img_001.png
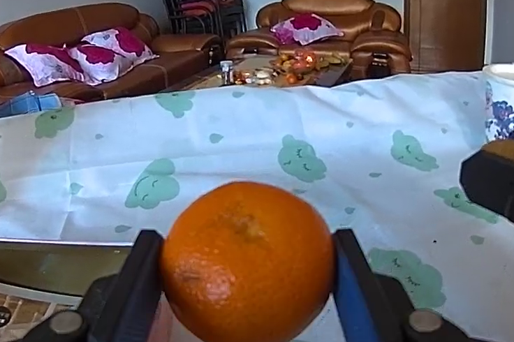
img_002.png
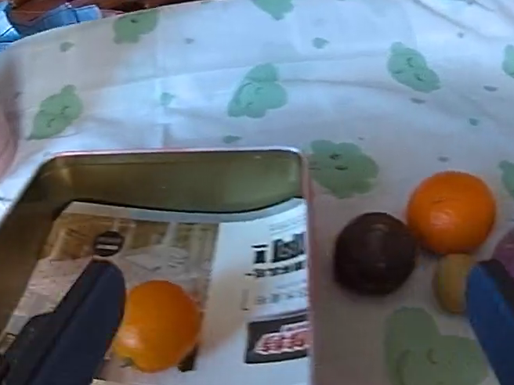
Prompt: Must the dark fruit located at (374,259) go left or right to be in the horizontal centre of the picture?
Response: Left

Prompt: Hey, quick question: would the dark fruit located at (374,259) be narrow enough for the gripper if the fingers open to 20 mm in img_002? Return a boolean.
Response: False

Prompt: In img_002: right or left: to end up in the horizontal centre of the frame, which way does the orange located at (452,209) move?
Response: Left

